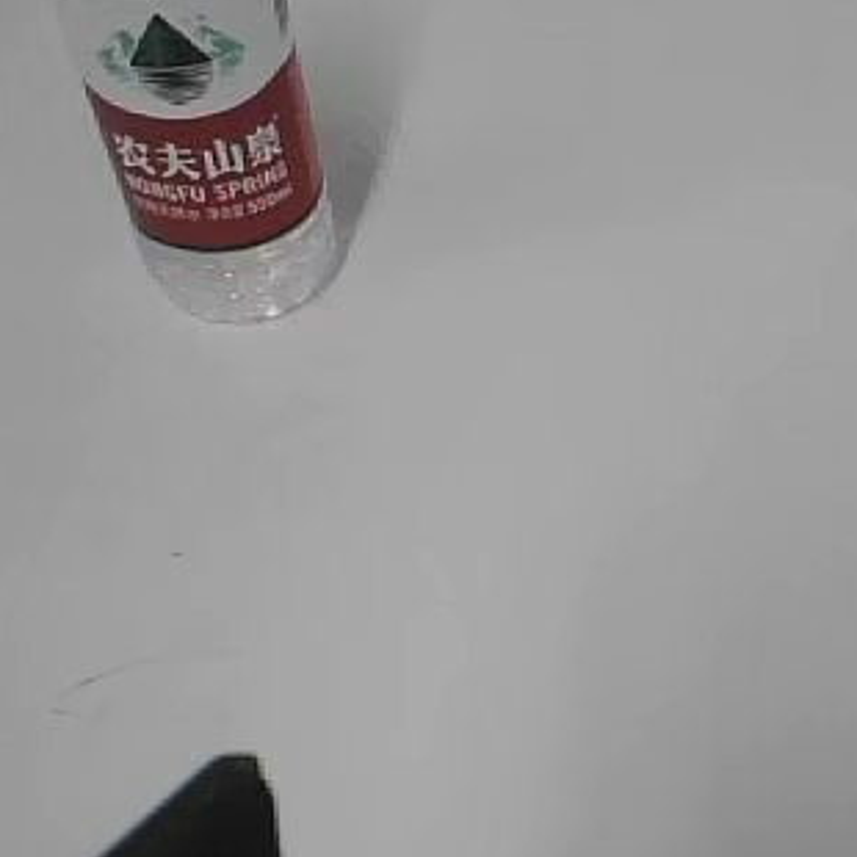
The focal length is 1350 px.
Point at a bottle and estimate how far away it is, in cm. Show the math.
Pixel: (203, 134)
Endpoints: (100, 138), (306, 95)
Size in pixels = √((306 − 100)² + (138 − 95)²) = 210 px
Physical size ≈ 6.0 cm
Distance from the camera = focal length × physical size ÷ size in pixels = 1350 × 6.0 ÷ 210 = 38.6 cm
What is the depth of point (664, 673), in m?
0.389
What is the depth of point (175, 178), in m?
0.398
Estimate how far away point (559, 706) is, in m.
0.382
